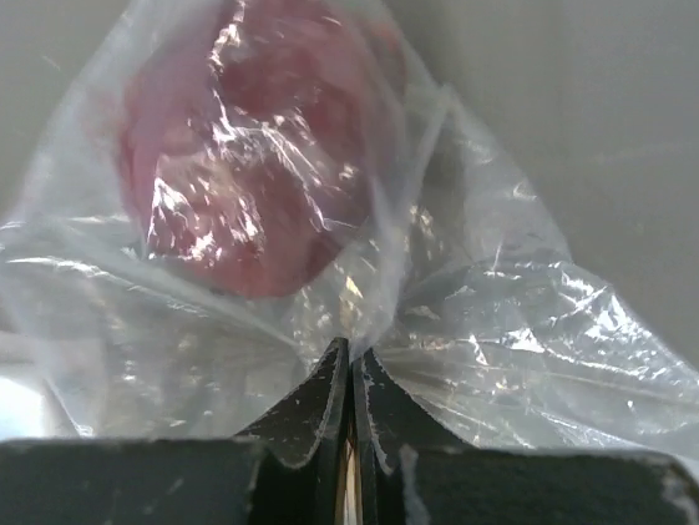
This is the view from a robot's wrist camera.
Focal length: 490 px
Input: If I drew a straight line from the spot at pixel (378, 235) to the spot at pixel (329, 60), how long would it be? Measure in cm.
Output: Close to 6.2 cm.
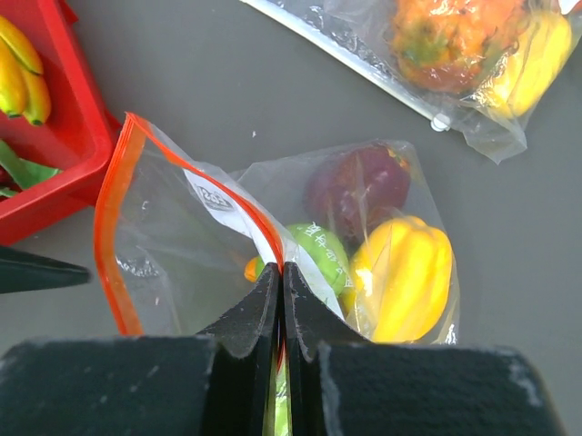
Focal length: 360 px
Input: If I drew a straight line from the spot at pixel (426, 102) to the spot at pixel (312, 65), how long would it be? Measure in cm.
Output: Close to 12.2 cm.
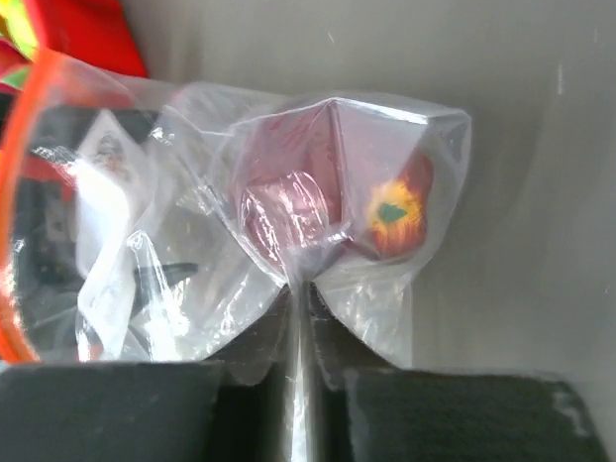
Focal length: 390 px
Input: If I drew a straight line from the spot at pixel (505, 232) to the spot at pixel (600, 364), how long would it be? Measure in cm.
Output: Close to 6.0 cm.
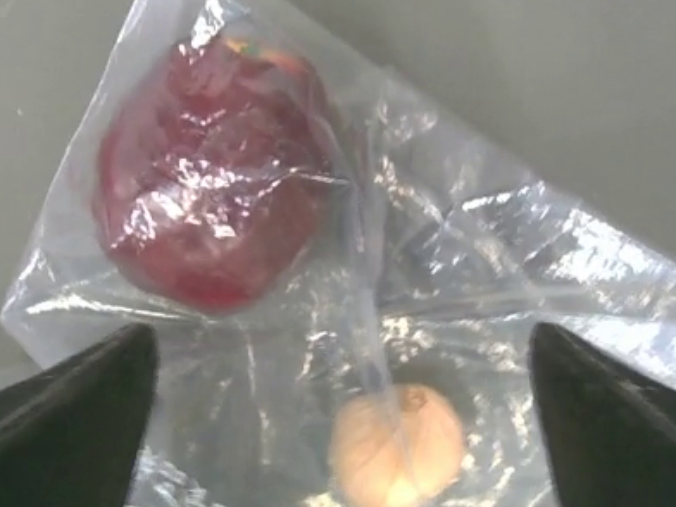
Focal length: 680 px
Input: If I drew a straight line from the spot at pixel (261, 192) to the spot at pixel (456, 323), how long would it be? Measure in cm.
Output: Close to 8.8 cm.
